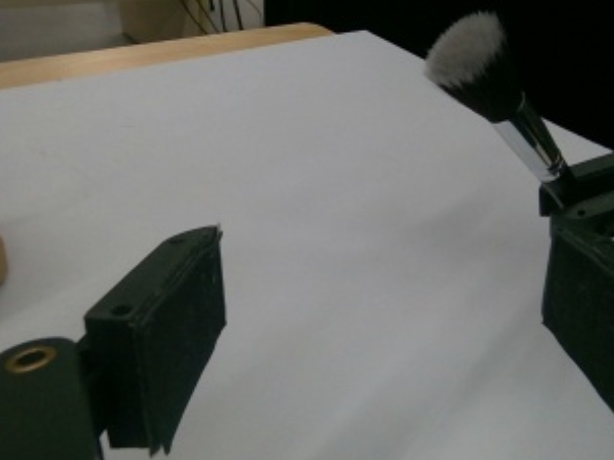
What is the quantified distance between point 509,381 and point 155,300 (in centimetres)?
20.8

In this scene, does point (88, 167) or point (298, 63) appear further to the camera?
point (298, 63)

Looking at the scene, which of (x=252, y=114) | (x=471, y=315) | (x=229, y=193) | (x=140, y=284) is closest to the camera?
(x=140, y=284)

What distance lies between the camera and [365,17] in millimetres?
1290

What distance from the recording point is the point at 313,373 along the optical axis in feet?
0.692

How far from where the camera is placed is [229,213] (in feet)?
0.945

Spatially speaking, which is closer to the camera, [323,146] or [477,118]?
[323,146]

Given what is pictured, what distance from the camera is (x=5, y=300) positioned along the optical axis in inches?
8.68

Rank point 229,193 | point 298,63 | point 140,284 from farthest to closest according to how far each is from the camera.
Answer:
point 298,63 > point 229,193 > point 140,284

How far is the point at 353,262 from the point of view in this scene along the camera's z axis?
0.884 ft

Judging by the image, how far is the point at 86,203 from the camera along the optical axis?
277 mm

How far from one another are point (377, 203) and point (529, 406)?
0.162 meters

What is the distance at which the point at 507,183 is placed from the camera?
364 millimetres

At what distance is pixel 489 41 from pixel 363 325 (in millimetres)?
158

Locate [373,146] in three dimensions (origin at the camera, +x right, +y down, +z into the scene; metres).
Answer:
(0.058, -0.072, 0.376)

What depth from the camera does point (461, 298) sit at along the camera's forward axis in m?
0.259

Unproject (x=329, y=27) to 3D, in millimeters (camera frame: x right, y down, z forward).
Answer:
(74, -659, 1418)

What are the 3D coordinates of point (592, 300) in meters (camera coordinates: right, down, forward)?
(0.053, 0.013, 0.078)

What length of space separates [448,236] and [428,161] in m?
0.096

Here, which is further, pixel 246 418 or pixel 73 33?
pixel 73 33

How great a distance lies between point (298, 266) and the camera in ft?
0.859

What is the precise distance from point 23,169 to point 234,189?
13.2 centimetres

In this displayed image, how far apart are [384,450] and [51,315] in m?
0.166
